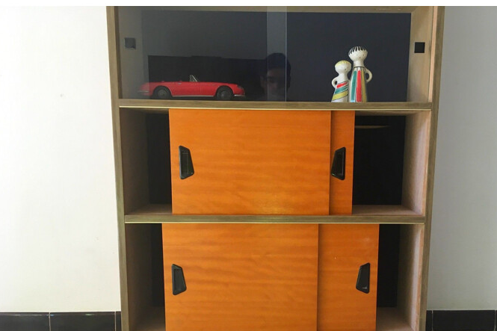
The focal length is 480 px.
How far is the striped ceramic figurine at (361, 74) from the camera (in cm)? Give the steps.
Edges: (359, 46), (360, 103)
Actual span: about 23.0 cm
Span in pixels = sqrt((360 - 359)^2 + (103 - 46)^2) = 57 px
Distance from the camera = focal length * actual span / span in pixels = 480 * 23.0 / 57 = 193.7 cm
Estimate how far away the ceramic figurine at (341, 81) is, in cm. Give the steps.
Edges: (343, 60), (338, 102)
Actual span: about 17.4 cm
Span in pixels = sqrt((343 - 338)^2 + (102 - 60)^2) = 42 px
Distance from the camera = focal length * actual span / span in pixels = 480 * 17.4 / 42 = 198.9 cm
